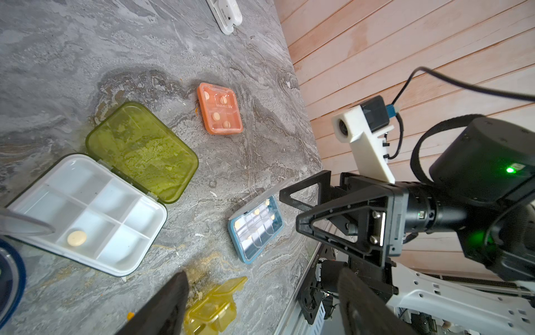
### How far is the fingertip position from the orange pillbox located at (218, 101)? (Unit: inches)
Around 9.5 inches to the orange pillbox located at (218, 101).

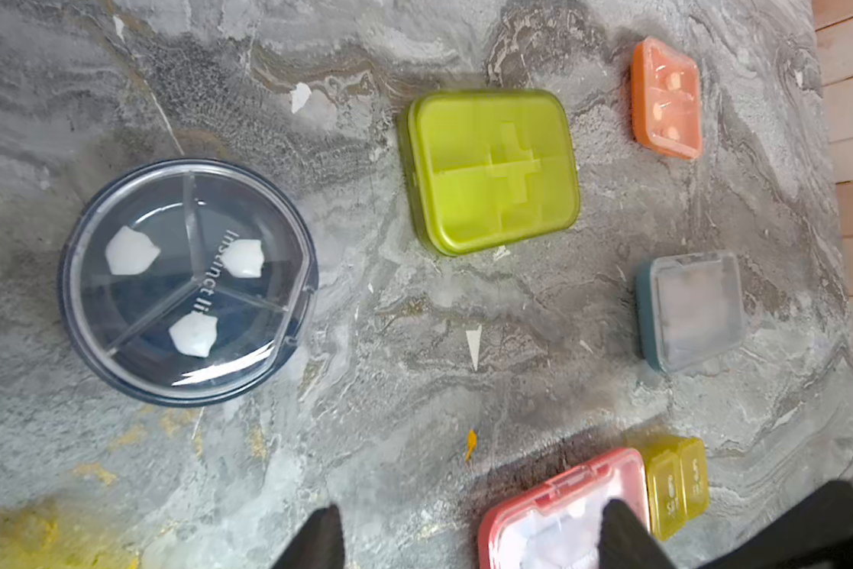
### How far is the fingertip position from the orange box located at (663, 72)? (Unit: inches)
Around 12.5 inches to the orange box located at (663, 72).

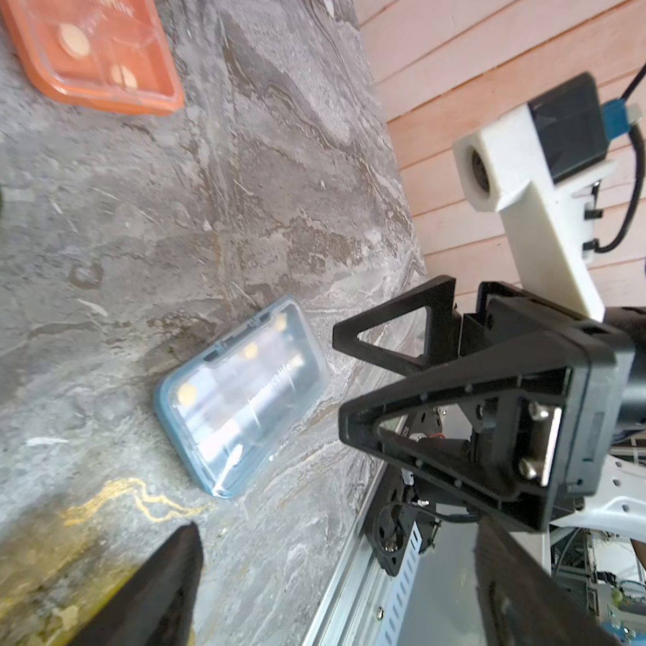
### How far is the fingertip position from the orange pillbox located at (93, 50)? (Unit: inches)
Around 8.0 inches to the orange pillbox located at (93, 50).

